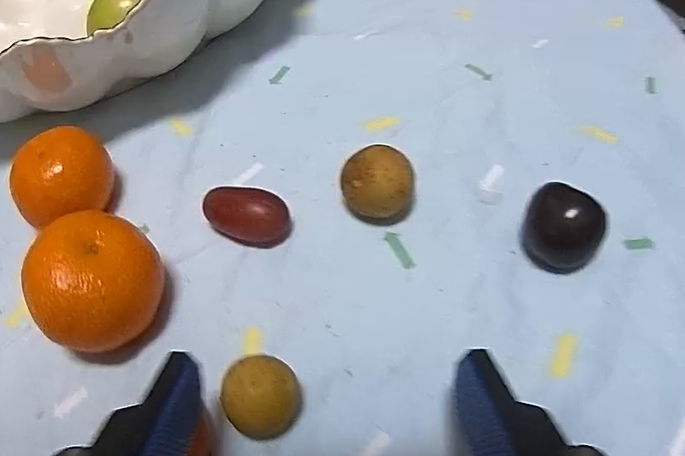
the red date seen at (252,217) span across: 1.9 cm
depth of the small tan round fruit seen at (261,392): 13.0 cm
